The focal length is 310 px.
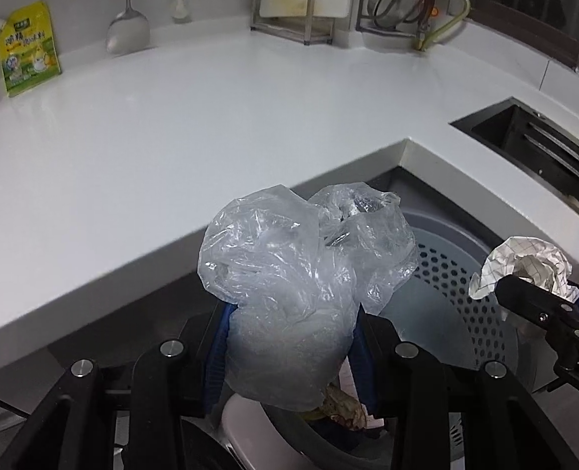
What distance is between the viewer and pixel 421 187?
32.9cm

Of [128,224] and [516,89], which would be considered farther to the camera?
[516,89]

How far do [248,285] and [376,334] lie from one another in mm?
43

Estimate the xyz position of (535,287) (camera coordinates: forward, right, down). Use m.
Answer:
(0.123, 0.131, 0.031)

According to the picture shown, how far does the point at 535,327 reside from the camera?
123 millimetres

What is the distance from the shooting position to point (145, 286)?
0.595 feet

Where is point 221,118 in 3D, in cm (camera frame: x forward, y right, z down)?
(28.5, -6.8, -11.5)

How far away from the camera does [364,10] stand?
1.717 feet

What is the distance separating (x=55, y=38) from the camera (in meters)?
0.386

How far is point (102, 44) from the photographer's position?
1.523ft

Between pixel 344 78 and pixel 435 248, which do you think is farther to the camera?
pixel 344 78

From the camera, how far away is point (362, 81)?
0.412 m

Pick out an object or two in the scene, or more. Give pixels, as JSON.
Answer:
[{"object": "clear plastic bag", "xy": [300, 279]}]

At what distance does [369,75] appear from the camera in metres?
0.440

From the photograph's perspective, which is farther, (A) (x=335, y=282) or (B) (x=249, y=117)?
(B) (x=249, y=117)

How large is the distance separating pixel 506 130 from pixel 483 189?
450 mm

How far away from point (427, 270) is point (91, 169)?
1.211 feet

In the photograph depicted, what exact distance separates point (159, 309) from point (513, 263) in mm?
245
